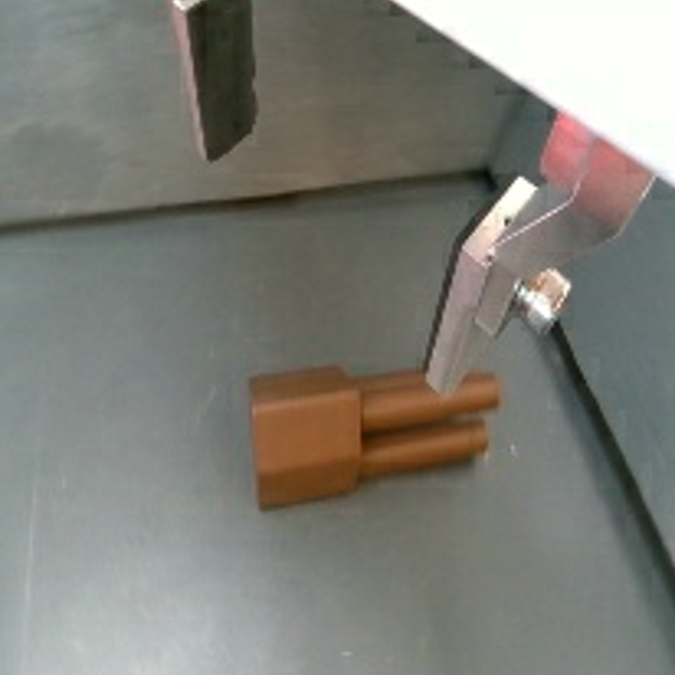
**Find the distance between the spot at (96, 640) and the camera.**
Judging by eye, the spot at (96, 640) is 18.2 cm from the camera.

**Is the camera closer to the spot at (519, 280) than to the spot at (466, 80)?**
Yep

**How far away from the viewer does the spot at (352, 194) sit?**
The spot at (352, 194) has a depth from the camera of 30.2 cm.

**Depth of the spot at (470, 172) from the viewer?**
From where the picture was taken, the spot at (470, 172) is about 31.3 cm away.

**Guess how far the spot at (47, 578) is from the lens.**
Measured from the camera, the spot at (47, 578) is 18.9 cm away.

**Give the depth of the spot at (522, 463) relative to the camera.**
The spot at (522, 463) is at a depth of 23.6 cm.

